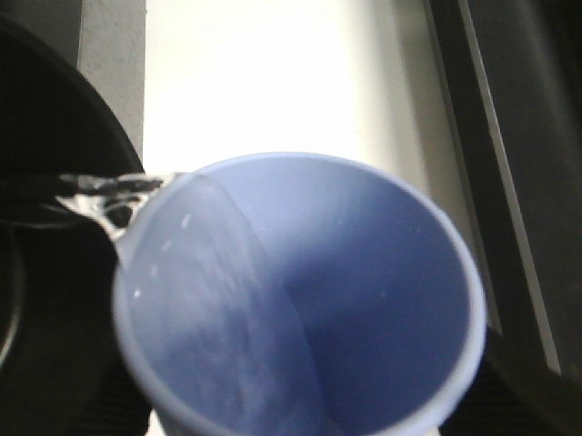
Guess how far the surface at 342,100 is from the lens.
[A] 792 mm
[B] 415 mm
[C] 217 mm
B
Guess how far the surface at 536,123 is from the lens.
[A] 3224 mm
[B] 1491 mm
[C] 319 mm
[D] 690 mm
C
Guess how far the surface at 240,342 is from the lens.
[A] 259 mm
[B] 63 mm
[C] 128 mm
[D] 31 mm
C
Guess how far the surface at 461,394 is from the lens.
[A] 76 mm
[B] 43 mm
A
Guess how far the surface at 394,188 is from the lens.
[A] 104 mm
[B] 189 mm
A
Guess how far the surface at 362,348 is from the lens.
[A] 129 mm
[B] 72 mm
A
